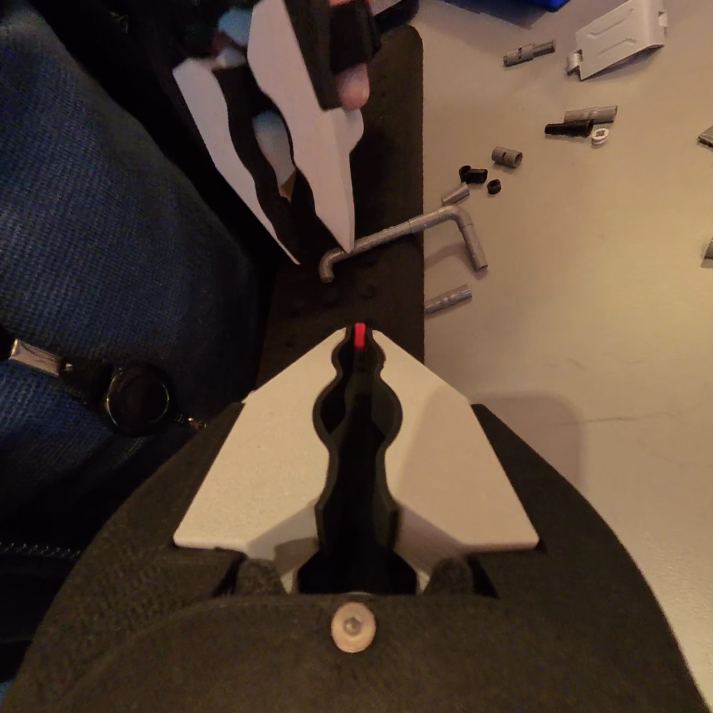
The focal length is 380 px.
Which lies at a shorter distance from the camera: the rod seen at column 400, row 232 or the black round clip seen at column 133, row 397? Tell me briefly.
Looks like the black round clip.

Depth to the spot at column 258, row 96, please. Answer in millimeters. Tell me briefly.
Looks like 195 mm.

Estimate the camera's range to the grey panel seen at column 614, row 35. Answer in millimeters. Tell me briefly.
208 mm, roughly.

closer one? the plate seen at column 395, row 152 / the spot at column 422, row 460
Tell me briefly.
The spot at column 422, row 460, it seems.

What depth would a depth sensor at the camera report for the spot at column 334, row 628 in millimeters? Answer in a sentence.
I'd estimate 48 mm.

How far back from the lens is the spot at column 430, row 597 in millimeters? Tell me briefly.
52 mm.

